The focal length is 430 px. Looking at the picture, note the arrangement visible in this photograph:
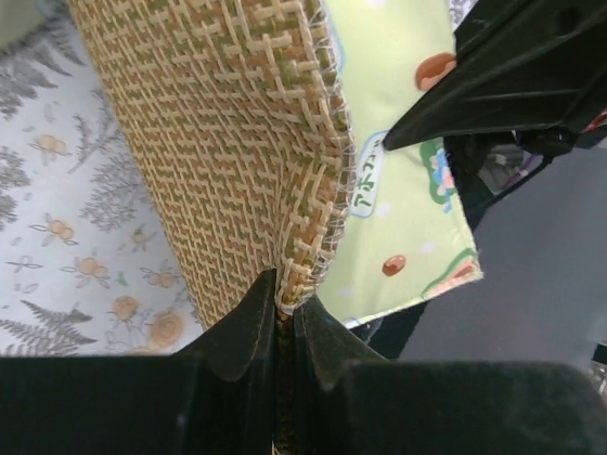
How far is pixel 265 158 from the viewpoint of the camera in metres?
0.133

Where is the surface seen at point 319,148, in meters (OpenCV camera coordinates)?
(0.004, -0.020, 0.109)

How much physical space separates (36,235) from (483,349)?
0.525 m

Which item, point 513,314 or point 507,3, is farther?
point 513,314

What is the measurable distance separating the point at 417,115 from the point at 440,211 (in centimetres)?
7.6

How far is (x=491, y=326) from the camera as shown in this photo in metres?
0.561

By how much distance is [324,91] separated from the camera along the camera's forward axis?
98mm

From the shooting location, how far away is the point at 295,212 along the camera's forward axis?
113 mm

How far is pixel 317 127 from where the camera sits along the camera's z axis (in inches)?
4.15

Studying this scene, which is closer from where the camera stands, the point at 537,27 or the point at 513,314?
the point at 537,27

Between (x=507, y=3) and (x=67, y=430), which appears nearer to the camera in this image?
(x=67, y=430)

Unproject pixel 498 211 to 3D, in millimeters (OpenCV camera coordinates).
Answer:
(244, -20, 541)

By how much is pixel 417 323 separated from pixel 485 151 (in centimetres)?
21.5

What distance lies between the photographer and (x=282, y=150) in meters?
0.124

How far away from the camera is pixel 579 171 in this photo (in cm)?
61.7

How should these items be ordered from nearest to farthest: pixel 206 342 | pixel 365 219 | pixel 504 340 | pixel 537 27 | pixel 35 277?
pixel 206 342 < pixel 537 27 < pixel 365 219 < pixel 35 277 < pixel 504 340

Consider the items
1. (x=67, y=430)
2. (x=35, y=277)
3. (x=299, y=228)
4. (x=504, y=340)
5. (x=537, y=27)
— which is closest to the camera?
(x=67, y=430)

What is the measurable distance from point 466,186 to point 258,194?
409mm

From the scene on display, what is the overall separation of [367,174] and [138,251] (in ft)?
0.702

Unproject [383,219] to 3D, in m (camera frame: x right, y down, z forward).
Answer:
(0.041, -0.004, 0.222)

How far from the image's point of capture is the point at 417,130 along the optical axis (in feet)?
0.614

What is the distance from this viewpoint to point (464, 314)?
0.532 metres

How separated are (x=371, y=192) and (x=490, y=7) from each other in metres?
0.089
